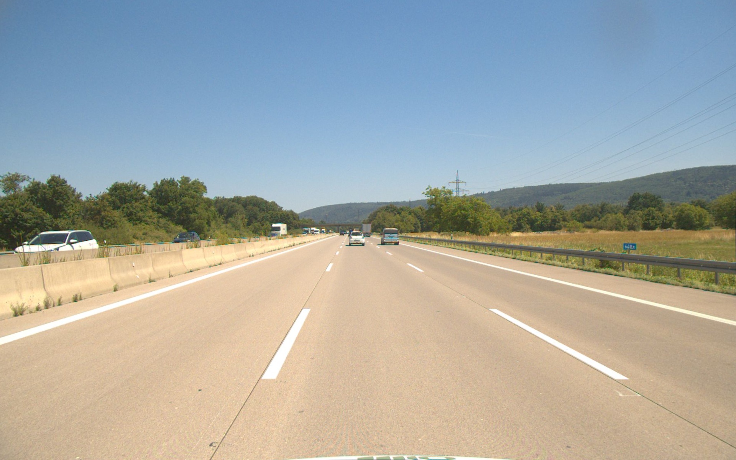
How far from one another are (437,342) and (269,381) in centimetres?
298

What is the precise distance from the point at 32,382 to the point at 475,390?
4497 mm

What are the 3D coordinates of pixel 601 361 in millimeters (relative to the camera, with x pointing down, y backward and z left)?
(1535, -7374, -2709)

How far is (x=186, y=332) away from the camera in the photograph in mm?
9534

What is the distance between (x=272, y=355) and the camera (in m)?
7.82

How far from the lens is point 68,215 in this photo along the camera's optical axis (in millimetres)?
78715

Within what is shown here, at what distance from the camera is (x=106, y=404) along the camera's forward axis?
18.2 ft

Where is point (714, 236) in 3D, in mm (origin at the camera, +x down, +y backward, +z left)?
(1172, -77237, -42472)

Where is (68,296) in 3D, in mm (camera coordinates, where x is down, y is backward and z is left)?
(1423, -13188, 6522)

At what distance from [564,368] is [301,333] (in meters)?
4.00

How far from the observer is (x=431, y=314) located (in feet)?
37.5

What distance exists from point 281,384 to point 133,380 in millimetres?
1576

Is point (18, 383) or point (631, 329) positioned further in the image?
point (631, 329)

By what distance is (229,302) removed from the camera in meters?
13.5

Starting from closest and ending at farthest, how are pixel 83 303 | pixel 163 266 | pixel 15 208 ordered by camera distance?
pixel 83 303
pixel 163 266
pixel 15 208

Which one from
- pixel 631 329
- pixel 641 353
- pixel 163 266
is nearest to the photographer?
pixel 641 353

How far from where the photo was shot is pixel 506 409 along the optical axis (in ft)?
17.6

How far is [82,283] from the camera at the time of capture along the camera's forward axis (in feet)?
46.7

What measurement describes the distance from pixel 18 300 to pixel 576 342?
384 inches

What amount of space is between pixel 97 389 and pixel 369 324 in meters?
4.95

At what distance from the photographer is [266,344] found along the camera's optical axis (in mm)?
8502

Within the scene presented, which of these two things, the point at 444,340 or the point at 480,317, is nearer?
the point at 444,340

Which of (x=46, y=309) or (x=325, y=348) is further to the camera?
(x=46, y=309)
